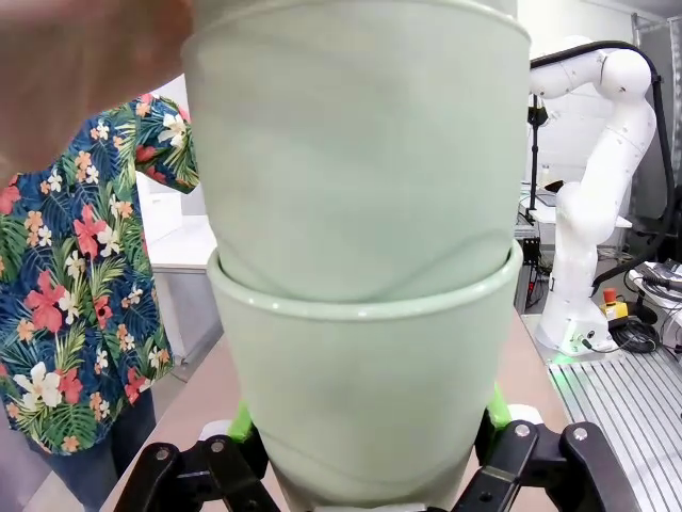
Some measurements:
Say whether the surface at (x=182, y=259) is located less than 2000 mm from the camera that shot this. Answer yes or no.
Yes
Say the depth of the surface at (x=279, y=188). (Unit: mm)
63 mm, roughly.
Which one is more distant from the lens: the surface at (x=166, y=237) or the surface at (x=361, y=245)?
The farther one is the surface at (x=166, y=237).
